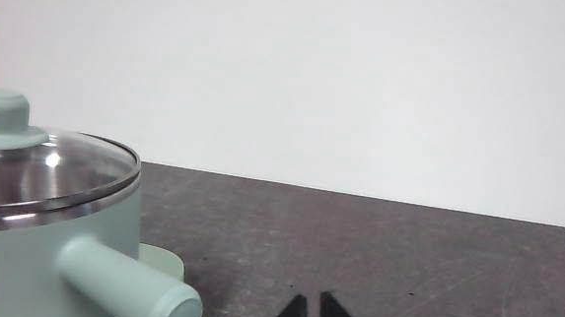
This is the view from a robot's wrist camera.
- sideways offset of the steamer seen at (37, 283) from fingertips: Left by 0.146 meters.
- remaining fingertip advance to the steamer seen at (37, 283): 0.102 meters.
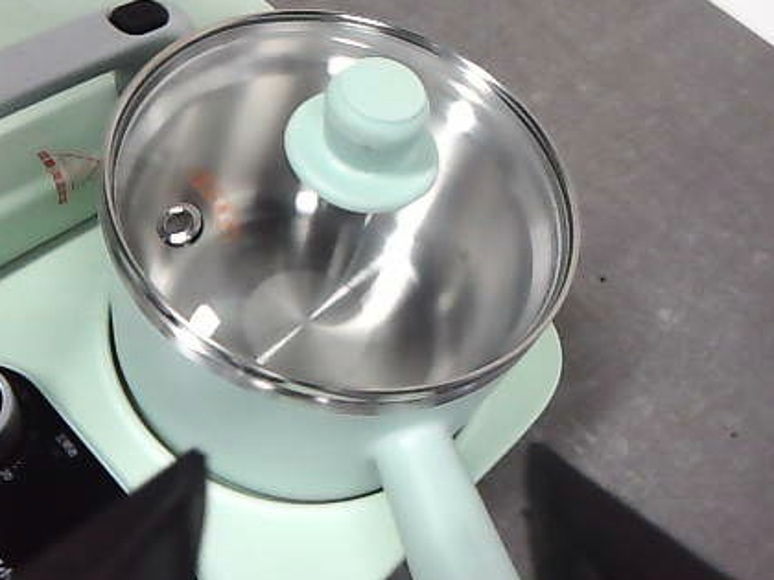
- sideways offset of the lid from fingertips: Left by 0.010 meters.
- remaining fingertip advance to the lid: 0.136 meters.
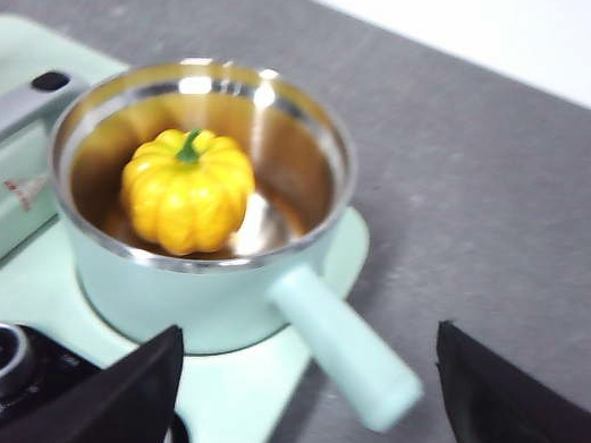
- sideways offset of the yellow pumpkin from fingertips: Left by 0.072 meters.
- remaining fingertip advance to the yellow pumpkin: 0.180 meters.
